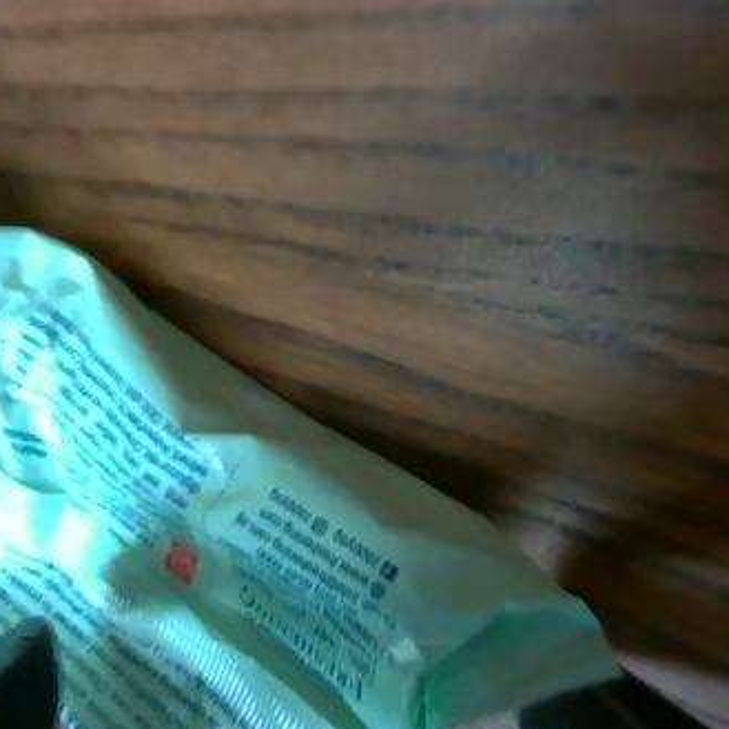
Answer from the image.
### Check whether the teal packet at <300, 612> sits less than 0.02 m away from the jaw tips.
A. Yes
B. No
A. Yes

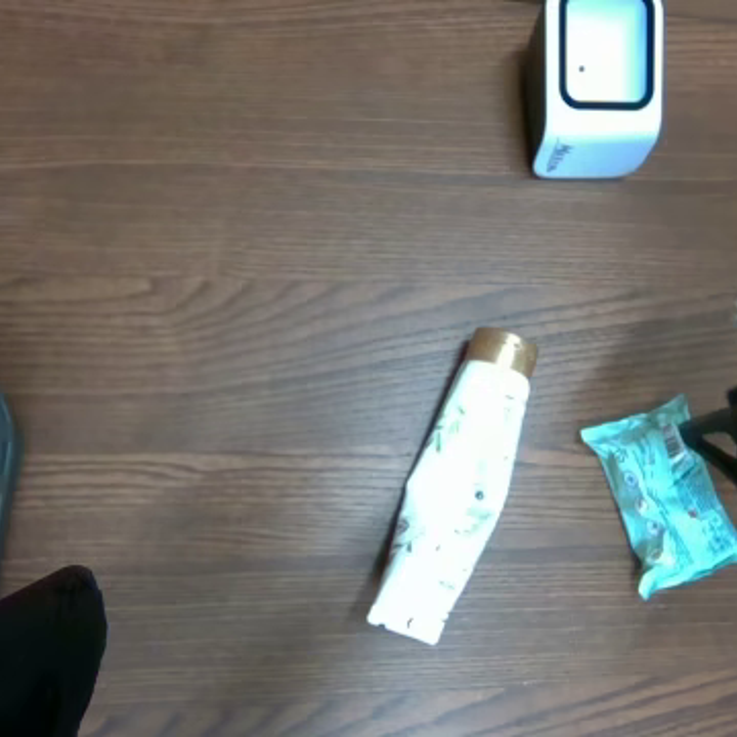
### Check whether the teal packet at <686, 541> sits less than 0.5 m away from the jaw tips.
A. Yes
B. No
A. Yes

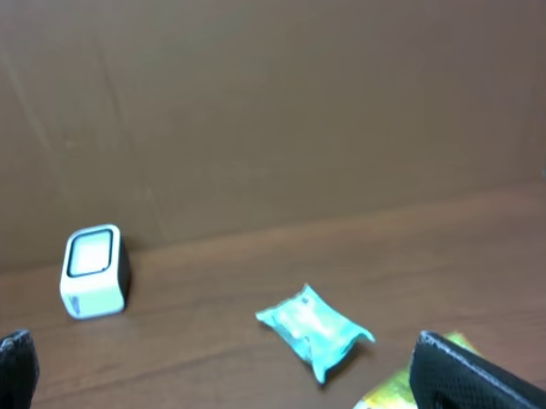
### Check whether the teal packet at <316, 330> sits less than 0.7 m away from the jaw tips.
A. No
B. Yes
B. Yes

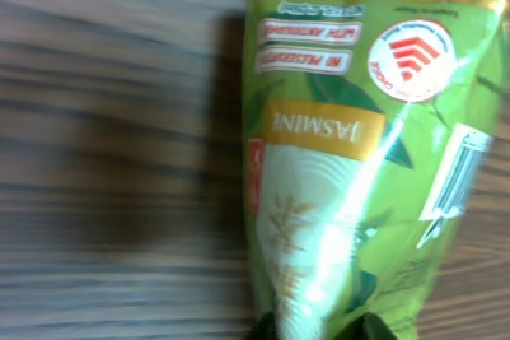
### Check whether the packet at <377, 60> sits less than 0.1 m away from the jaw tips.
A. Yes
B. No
A. Yes

